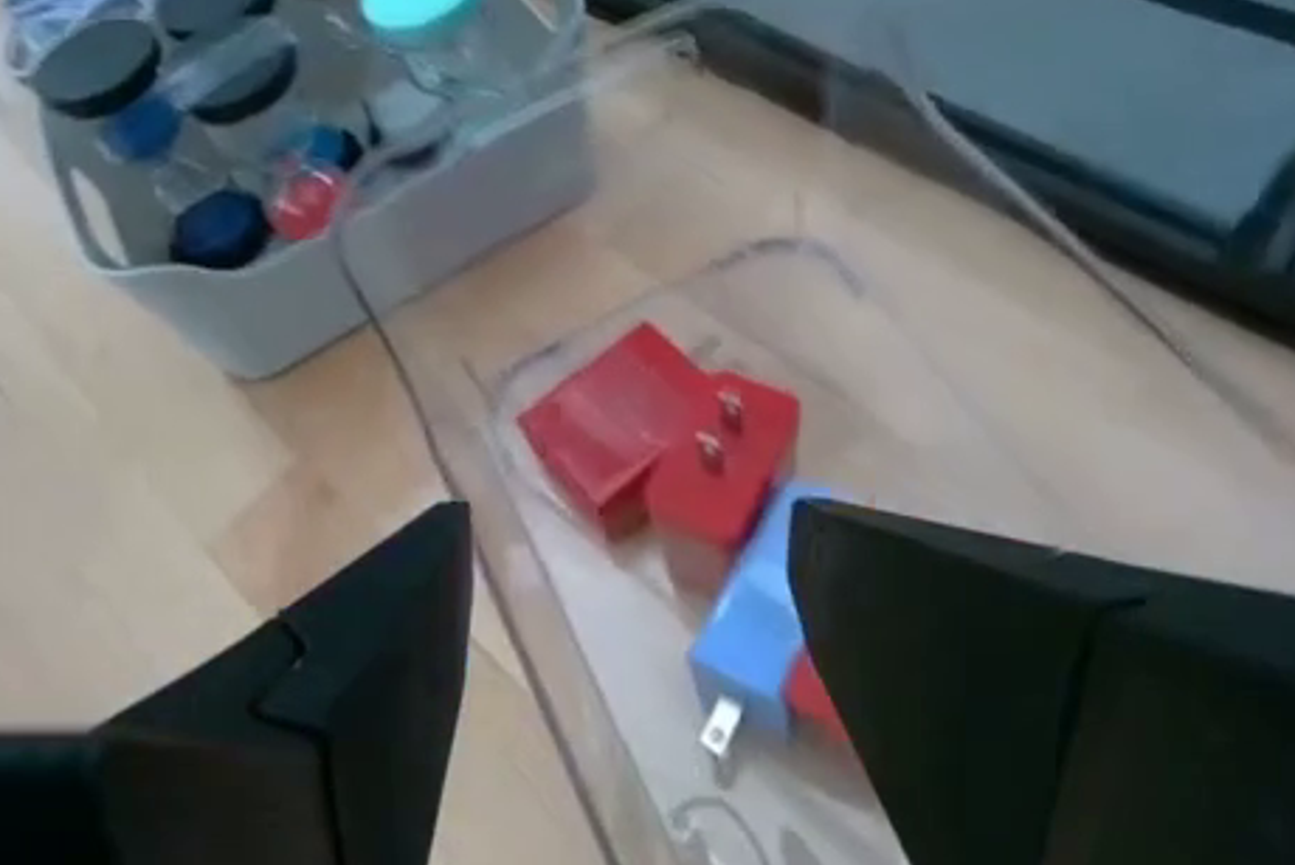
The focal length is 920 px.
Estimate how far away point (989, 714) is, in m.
0.07
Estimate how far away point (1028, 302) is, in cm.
31.3
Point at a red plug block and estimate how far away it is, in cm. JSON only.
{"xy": [612, 415], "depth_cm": 28.9}
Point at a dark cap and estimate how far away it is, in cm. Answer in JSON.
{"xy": [99, 69], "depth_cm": 31.9}
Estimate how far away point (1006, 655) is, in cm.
6.6
